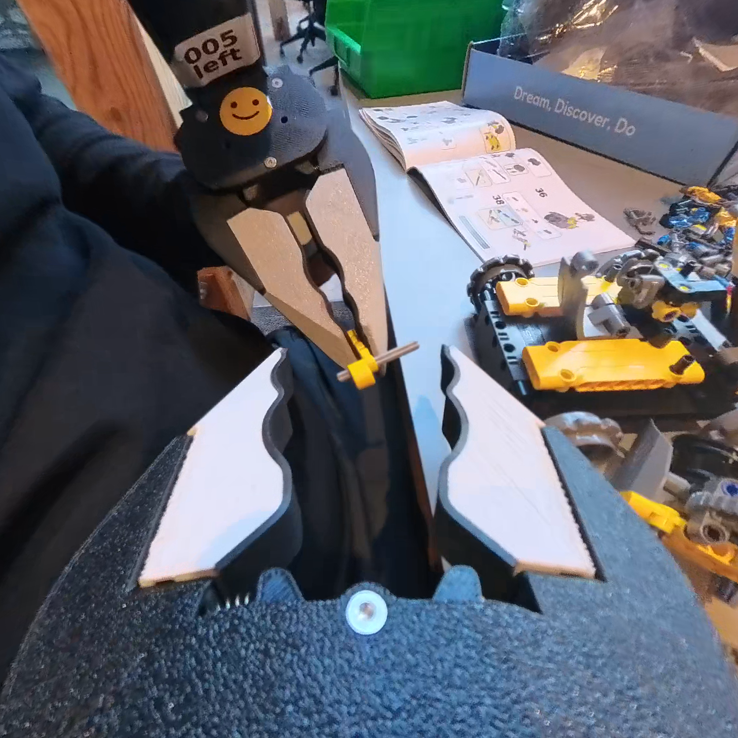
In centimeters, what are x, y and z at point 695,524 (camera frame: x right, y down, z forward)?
(10.9, 5.2, 11.5)

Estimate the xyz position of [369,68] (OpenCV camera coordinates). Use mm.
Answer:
(1, -400, 495)

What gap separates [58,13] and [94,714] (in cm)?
103.0

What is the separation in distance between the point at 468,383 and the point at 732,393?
0.486 ft

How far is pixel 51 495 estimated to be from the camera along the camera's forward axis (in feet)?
0.29

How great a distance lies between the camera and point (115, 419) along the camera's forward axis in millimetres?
113

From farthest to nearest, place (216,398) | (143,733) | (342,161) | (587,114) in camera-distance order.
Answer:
(587,114) > (342,161) > (216,398) > (143,733)

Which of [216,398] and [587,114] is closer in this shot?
[216,398]

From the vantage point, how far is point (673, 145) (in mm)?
340

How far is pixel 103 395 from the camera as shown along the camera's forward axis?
0.12 meters

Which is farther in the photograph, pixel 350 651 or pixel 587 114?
pixel 587 114

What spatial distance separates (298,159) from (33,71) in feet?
14.79

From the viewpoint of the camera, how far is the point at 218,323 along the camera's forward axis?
0.804 feet

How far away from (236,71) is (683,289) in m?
0.23

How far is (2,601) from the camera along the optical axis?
9.2 cm

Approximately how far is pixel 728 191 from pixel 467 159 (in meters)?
0.24

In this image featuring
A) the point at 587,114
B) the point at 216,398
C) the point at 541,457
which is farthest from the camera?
the point at 587,114

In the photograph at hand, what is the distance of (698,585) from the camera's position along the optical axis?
13.5cm

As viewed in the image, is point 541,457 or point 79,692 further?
point 541,457

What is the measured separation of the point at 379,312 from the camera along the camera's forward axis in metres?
0.17

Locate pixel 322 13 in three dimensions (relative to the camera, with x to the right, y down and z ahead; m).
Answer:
(-0.399, -3.068, 3.233)

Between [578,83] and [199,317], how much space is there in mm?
440

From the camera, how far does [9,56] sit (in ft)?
10.57
